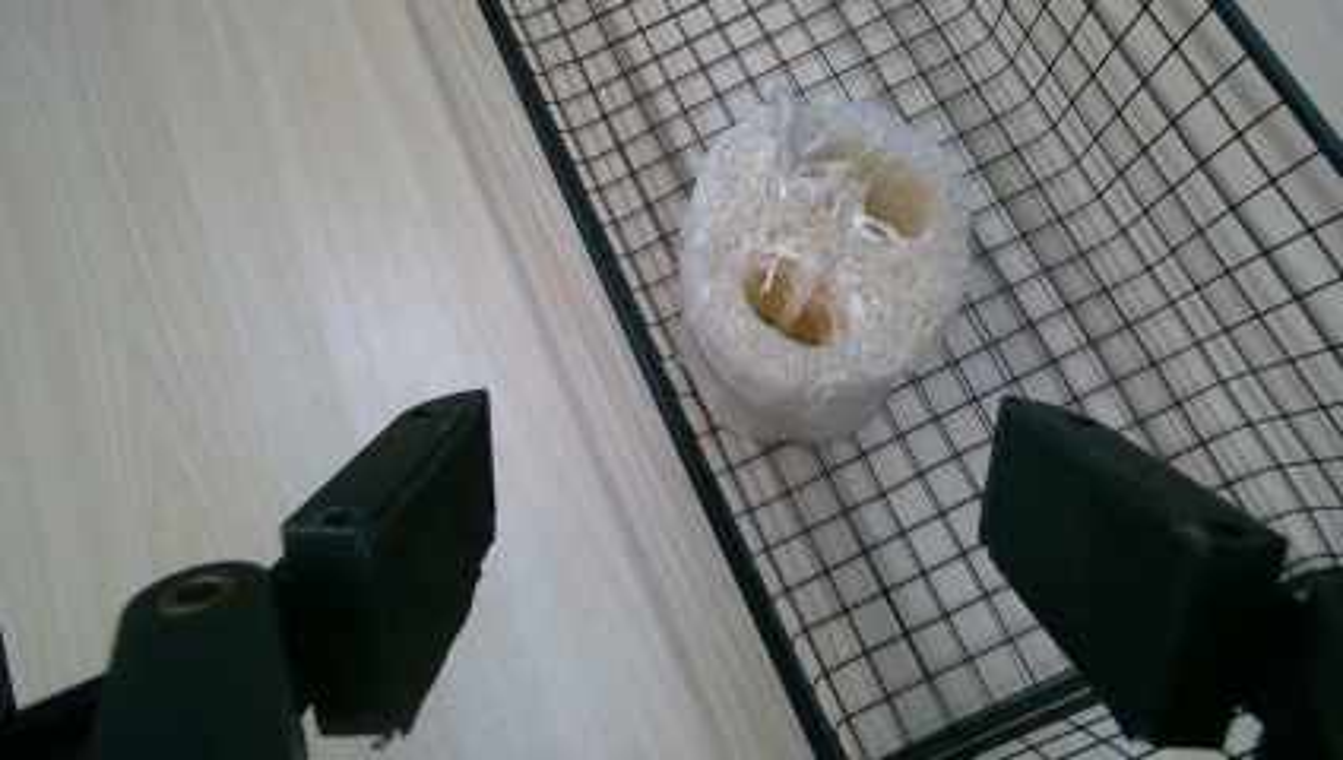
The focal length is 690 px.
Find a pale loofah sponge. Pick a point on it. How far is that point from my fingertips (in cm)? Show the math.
Where the fingertips would meet: pixel (724, 419), depth: about 11.2 cm
Pale loofah sponge: pixel (828, 216), depth: about 14.1 cm
Forward = object depth - fingertip depth = 14.1 - 11.2 = 2.9 cm
Right of the fingertips: about 2.4 cm
Down from the fingertips: about -4.0 cm
Straight-line distance = sqrt(forward^2 + right^2 + down^2) = sqrt(2.9^2 + 2.4^2 + (-4.0)^2) = 5.5 cm
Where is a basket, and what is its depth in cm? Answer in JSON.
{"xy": [1126, 125], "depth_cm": 21.7}
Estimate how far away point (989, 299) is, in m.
0.215
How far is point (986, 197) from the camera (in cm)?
22.1
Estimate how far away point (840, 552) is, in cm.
20.6
